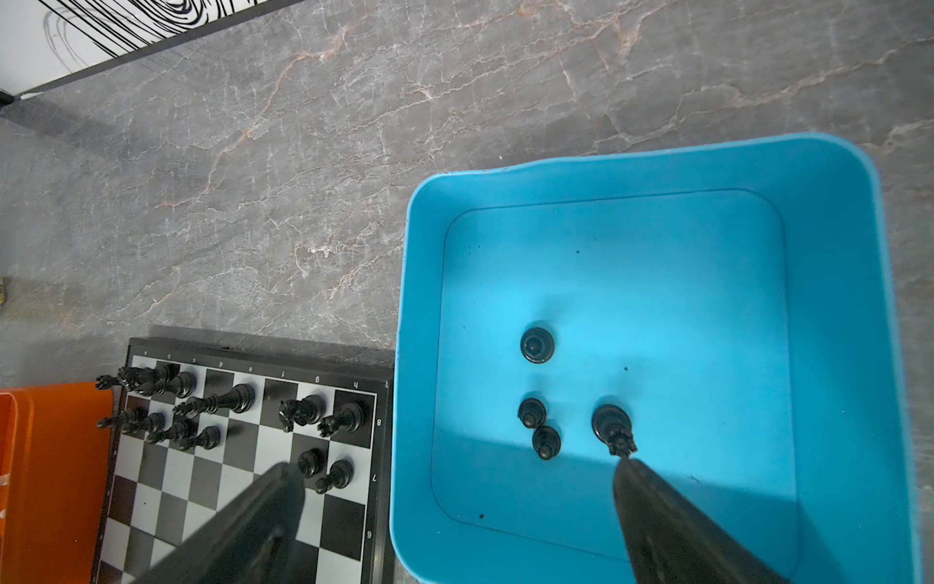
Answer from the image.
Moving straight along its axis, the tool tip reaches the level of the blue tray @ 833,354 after 1.7 inches.
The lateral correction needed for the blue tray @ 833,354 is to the right.
